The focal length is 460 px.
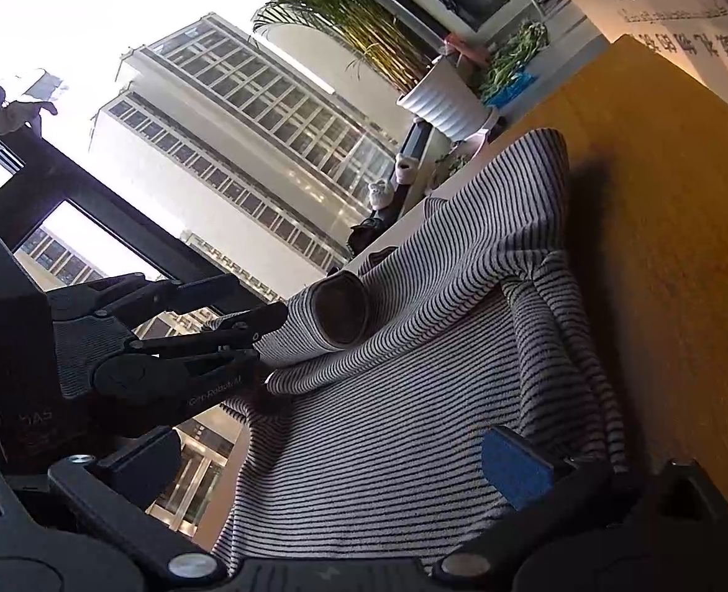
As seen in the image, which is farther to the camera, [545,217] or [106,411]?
[545,217]

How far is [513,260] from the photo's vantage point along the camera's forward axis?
212 millimetres

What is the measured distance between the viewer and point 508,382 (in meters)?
0.196

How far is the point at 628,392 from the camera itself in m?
0.148

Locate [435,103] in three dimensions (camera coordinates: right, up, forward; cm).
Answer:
(33.4, 88.0, 197.9)

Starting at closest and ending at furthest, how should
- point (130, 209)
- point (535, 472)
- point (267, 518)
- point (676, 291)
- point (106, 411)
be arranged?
1. point (535, 472)
2. point (676, 291)
3. point (106, 411)
4. point (267, 518)
5. point (130, 209)

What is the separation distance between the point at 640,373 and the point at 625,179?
12.6 cm

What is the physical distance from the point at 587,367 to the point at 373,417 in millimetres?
149

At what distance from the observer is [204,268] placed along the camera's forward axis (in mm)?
1213

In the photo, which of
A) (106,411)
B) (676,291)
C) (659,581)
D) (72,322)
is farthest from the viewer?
(72,322)

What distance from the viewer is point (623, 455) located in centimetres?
12.9

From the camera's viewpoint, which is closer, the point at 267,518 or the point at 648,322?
the point at 648,322

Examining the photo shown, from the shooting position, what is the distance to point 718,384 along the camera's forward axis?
0.379ft

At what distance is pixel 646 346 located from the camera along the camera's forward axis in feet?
0.501

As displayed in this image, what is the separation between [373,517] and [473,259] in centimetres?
14.4

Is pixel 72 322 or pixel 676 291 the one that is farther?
pixel 72 322

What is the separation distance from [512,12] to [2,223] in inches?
149.41

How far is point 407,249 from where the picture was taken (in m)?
0.346

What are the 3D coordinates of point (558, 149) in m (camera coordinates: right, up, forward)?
(0.118, 0.089, 0.252)

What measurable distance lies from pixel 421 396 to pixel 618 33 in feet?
3.066

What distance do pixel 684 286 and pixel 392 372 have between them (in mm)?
191

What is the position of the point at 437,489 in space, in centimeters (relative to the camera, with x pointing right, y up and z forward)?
(3.3, -8.5, 19.0)

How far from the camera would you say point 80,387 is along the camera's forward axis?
0.181m
